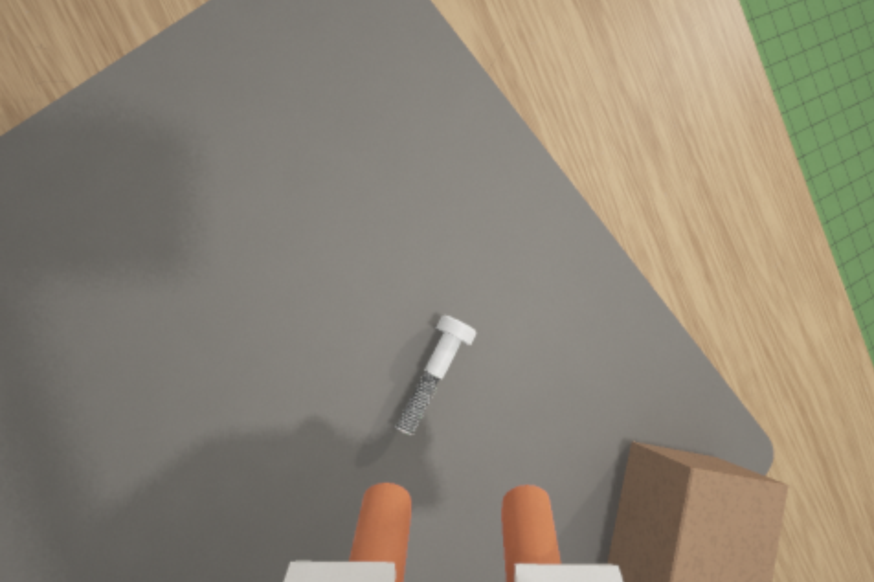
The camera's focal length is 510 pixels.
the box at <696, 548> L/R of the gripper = right
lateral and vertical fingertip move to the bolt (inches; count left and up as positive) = [0.3, 0.0]
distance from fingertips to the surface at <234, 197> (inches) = 5.2
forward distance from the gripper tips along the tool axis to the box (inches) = 1.2
